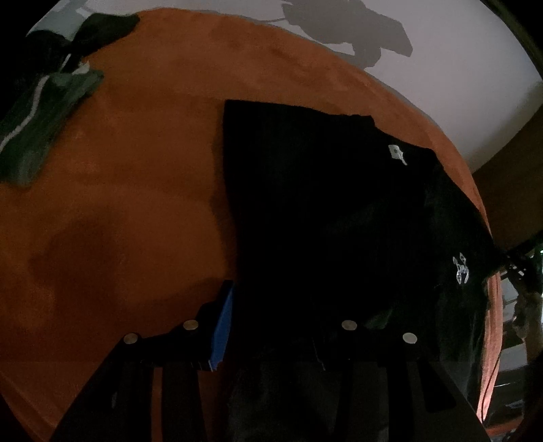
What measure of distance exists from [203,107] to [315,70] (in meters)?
0.284

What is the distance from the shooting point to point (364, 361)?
58 mm

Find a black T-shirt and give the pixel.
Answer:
(322, 211)

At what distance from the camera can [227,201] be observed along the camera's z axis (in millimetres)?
154

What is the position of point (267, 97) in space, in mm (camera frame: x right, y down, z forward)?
(-2, -164, 225)

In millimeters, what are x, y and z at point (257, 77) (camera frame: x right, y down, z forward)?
(-17, -214, 241)

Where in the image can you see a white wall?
(458, 51)

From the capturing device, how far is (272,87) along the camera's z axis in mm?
240

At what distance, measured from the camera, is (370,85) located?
41.1cm

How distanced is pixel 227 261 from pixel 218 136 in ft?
0.374

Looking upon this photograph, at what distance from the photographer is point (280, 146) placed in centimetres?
17.5

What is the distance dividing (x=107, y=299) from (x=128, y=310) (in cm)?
1.7

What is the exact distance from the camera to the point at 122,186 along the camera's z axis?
0.128 m

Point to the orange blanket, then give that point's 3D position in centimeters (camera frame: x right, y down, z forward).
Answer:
(129, 204), at (-10.1, -1.7, 12.6)

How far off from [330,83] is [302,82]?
0.269 ft

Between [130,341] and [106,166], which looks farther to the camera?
[106,166]

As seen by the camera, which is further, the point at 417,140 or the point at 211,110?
the point at 417,140

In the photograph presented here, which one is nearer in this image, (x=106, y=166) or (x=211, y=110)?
(x=106, y=166)

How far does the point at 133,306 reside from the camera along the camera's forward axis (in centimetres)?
10.4

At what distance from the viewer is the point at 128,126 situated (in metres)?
0.146
